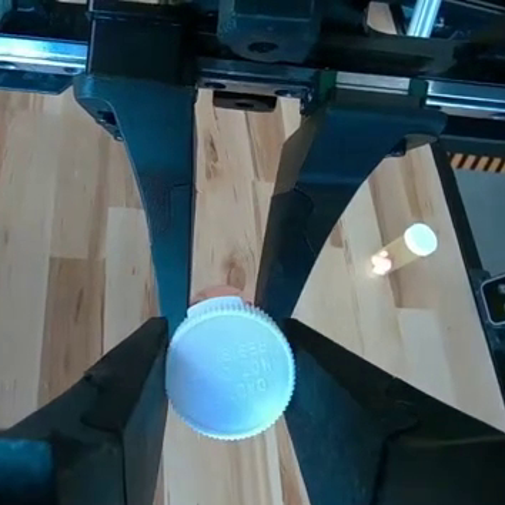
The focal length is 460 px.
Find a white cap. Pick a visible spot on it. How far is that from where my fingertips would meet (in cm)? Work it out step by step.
Where the fingertips would meet: at (231, 341), depth: about 11.0 cm
White cap: at (231, 373), depth: about 9.1 cm
Forward = object depth - fingertip depth = 9.1 - 11.0 = -1.9 cm
Right of the fingertips: about -0.2 cm
Down from the fingertips: about 0.3 cm
Distance = sqrt(forward^2 + right^2 + down^2) = sqrt((-1.9)^2 + (-0.2)^2 + 0.3^2) = 1.9 cm
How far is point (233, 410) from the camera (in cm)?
9.1
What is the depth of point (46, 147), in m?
0.39
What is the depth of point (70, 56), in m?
0.13
